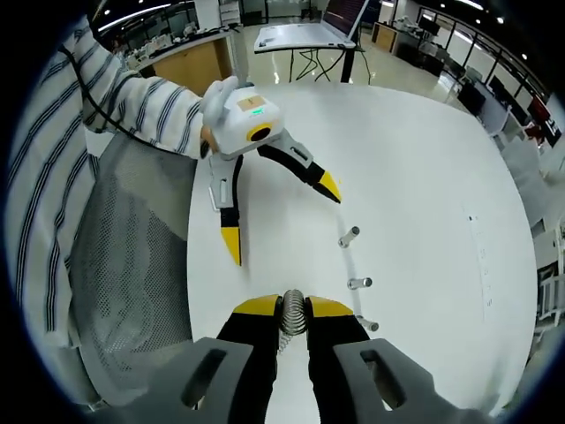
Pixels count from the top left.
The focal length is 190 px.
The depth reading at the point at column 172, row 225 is 11.4 inches.
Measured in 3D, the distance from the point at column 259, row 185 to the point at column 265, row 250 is 4.4 inches.
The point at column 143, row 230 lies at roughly 9.4 inches from the camera.
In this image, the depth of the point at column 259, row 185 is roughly 12.3 inches.
